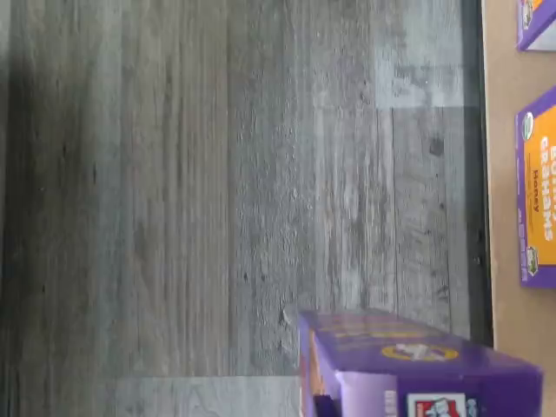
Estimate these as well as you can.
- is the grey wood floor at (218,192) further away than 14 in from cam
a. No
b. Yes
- b
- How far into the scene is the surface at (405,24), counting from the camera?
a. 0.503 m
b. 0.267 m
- a
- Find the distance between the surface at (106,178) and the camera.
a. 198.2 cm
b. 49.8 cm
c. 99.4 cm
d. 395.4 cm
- b
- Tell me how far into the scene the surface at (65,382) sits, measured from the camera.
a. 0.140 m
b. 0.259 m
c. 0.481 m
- c
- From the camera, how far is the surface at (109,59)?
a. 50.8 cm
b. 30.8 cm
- a
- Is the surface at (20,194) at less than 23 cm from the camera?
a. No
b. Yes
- a
